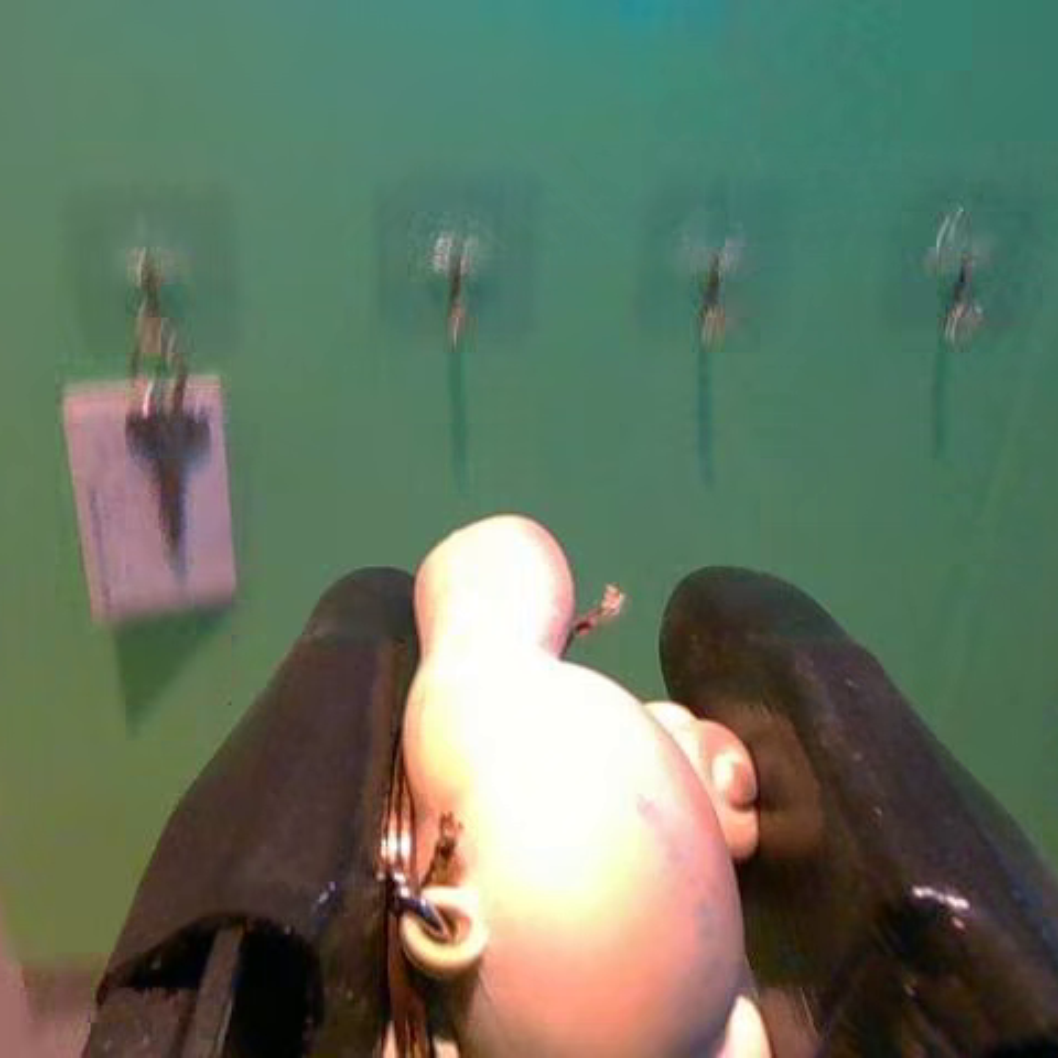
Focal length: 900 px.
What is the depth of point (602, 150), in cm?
30.6
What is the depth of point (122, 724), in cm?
36.9
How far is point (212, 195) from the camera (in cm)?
29.8
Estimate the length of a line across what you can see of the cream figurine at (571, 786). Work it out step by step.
Physical span ~ 2.8 cm
Endpoints: (411, 786), (754, 786)
Span in pixels = 754 - 411 = 343 px
